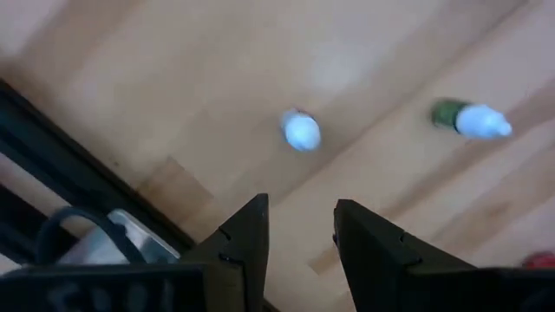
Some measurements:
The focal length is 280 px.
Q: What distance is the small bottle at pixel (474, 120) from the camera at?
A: 15.0 cm
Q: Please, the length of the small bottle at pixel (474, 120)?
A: 4.6 cm
